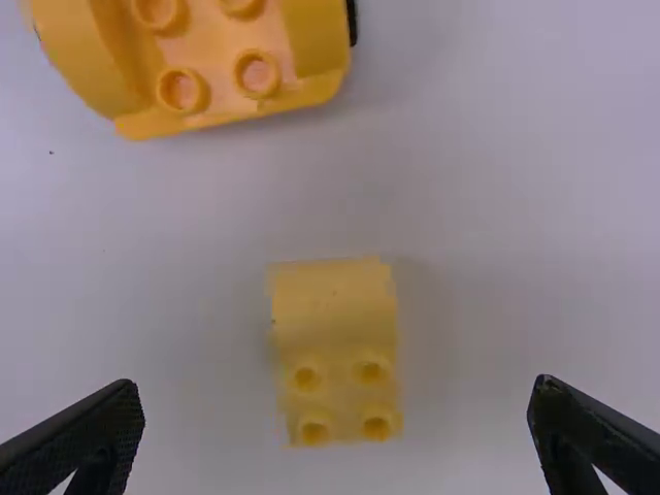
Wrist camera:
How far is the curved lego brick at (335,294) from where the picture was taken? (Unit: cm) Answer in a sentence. The curved lego brick at (335,294) appears at a camera distance of 9.9 centimetres.
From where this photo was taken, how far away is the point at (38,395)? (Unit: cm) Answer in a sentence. The point at (38,395) has a depth from the camera of 12.9 centimetres.
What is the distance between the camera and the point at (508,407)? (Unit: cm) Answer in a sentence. Along the camera's viewing axis, the point at (508,407) is 13.1 centimetres out.
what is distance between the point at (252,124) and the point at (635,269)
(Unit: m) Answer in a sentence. The straight-line distance between the point at (252,124) and the point at (635,269) is 0.116 metres.
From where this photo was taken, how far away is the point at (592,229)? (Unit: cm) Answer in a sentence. The distance between the lens and the point at (592,229) is 11.3 centimetres.
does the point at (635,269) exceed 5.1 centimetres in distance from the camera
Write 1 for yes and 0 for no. 1
